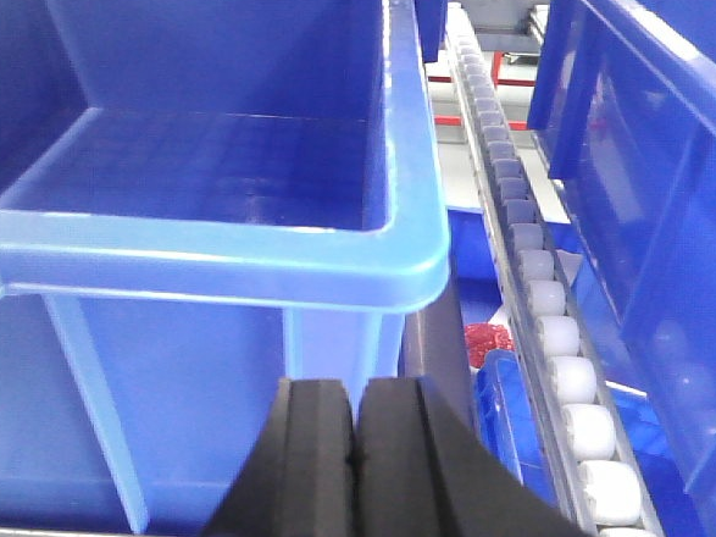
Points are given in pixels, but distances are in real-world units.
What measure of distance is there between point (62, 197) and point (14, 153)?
0.288 ft

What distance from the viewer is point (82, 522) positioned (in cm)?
26.7

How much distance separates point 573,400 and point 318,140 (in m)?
0.337

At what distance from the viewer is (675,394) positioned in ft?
1.083

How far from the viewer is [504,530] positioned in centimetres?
6.9

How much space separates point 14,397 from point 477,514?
0.645 feet

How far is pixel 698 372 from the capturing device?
308 millimetres

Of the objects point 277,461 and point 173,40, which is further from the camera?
point 173,40

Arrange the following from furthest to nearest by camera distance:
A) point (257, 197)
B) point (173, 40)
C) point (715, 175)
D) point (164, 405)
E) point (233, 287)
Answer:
point (173, 40) > point (257, 197) > point (715, 175) > point (164, 405) > point (233, 287)

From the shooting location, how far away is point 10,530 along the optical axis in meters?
0.266

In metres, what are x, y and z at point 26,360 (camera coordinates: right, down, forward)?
(-0.109, 0.030, 0.200)

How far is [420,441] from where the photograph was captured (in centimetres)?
9.3

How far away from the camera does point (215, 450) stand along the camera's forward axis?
23.3 centimetres

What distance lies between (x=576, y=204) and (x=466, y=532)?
0.469 m

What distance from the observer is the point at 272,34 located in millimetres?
569

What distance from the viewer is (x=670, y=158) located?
0.327 metres

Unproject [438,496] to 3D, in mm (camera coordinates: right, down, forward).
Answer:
(11, 30, 80)

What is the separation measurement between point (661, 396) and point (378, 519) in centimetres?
31.8

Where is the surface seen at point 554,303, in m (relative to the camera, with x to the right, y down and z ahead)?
(0.139, 0.024, 0.430)

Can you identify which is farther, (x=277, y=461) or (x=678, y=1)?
(x=678, y=1)

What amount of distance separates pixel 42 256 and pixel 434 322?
0.246 metres

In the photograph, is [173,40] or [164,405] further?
[173,40]

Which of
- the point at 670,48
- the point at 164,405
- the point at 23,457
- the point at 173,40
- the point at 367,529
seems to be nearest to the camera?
the point at 367,529
